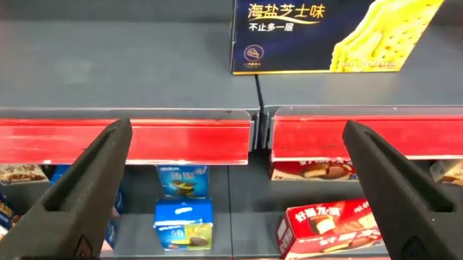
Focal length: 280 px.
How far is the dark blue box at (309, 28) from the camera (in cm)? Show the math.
Physical size: about 16.0 cm
Opposite edges: (232, 28), (425, 28)
Size in the image = 425 - 232 = 193 px
Depth = focal length * physical size / size in the image = 280 * 16.0 / 193 = 23.2 cm
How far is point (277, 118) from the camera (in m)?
0.22
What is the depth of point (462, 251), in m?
0.07
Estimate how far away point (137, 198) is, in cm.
61.3
